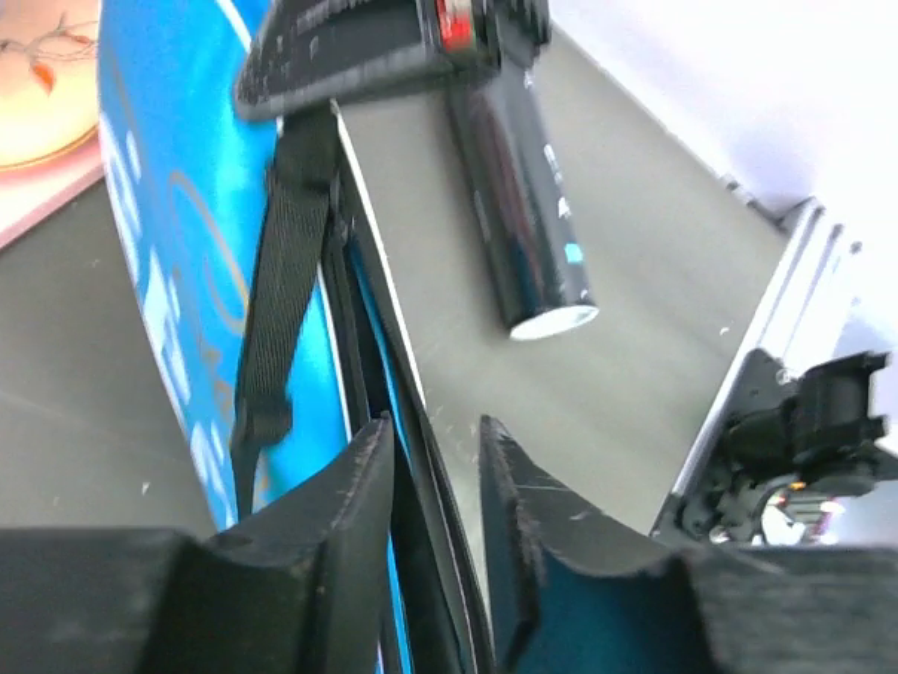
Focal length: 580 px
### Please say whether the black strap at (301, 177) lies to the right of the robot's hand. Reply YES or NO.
NO

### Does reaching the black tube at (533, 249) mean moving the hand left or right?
right

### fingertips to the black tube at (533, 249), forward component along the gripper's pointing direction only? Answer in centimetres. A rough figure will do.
~26 centimetres

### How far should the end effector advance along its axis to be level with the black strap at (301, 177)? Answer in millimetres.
~84 millimetres

